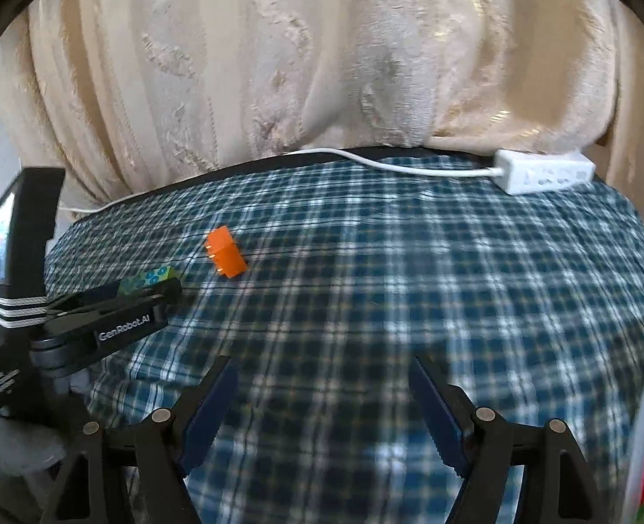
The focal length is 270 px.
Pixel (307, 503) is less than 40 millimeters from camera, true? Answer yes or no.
No.
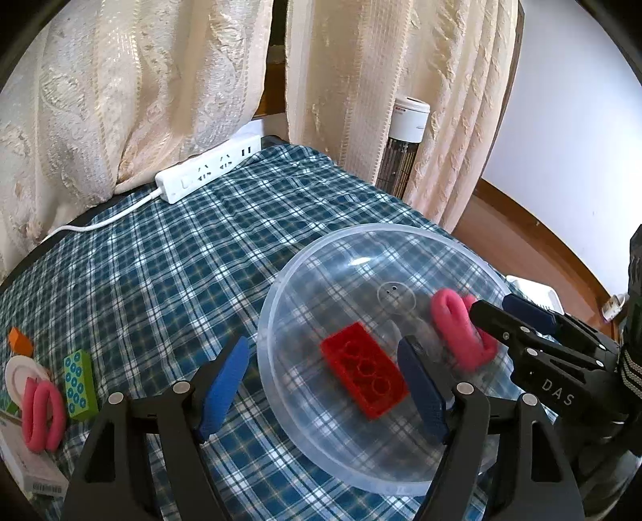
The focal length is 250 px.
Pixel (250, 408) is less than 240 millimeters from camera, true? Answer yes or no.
Yes.
